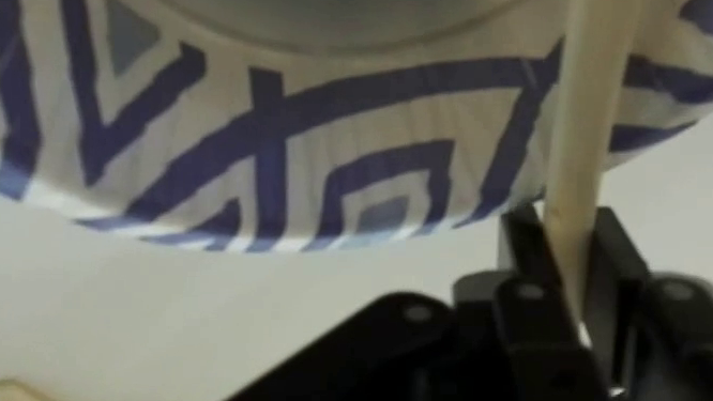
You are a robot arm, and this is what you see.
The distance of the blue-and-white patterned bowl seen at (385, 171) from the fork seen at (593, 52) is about 0.045 m.
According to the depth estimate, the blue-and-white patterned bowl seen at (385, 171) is 0.153 m from the camera.
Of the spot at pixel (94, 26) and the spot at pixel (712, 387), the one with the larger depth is the spot at pixel (94, 26).
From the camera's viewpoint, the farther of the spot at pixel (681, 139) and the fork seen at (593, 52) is the spot at pixel (681, 139).
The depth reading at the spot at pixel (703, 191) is 0.247 m.
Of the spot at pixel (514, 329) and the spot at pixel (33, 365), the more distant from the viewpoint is the spot at pixel (33, 365).
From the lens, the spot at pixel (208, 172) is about 0.141 m away.
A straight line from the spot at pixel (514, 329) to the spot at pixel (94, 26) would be 0.079 m long.
